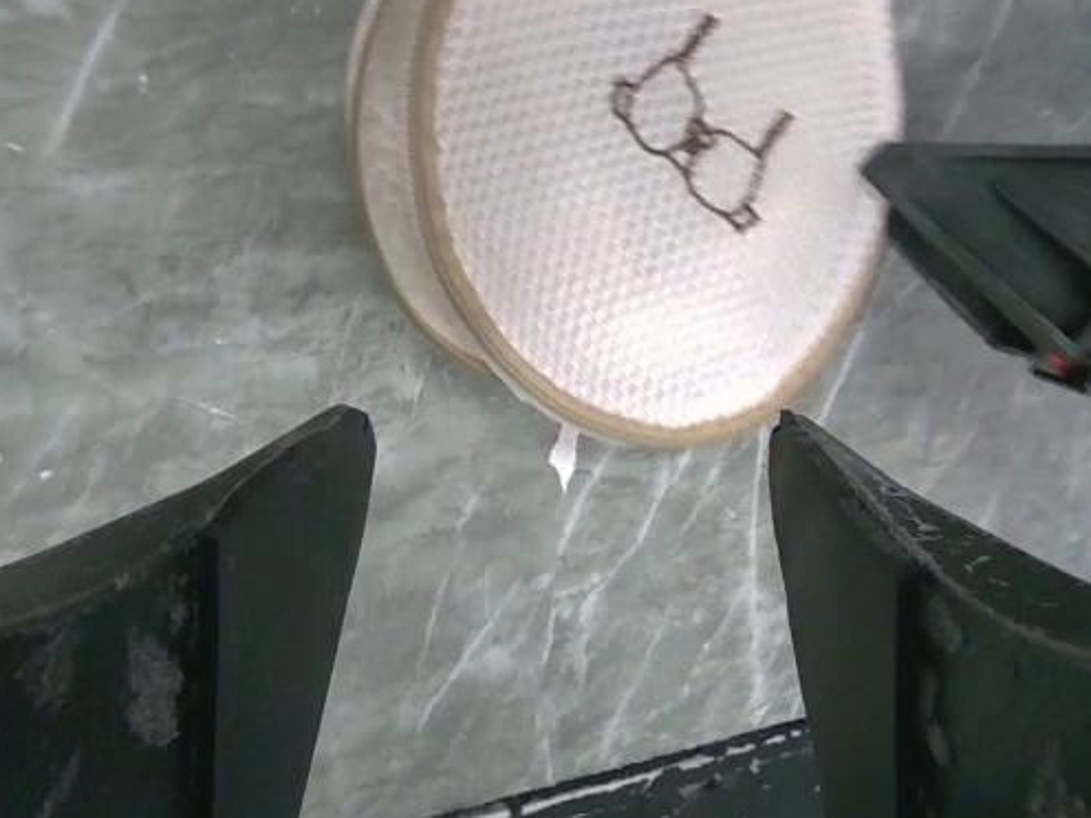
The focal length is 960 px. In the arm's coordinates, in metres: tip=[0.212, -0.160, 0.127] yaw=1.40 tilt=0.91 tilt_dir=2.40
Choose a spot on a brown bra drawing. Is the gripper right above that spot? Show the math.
Brown bra drawing: pixel (657, 100)
Spot straight below the gripper: (325, 322)
Error right in the picture ≈ 0.076 m
Error up in the picture ≈ 0.057 m
Picture right, in the arm's axes = (cos(yaw), sin(yaw)) = (cos(1.40), sin(1.40)) = (0.170, 0.985)
Picture up, in the arm's axes = (-sin(yaw), cos(yaw)) = (-0.985, 0.170)
Move = error right · picture right + error up · picture up = 0.076 · (0.170, 0.985) + 0.057 · (-0.985, 0.170) = (-0.043, 0.085) m
Target = tip + move = (0.212, -0.160) + (-0.043, 0.085) = (0.169, -0.075) m
Distance to move = √((-0.043)² + 0.085²) = 0.095 m
Lined up (within 0.02 m)? 0.095 ≥ 0.02, so no
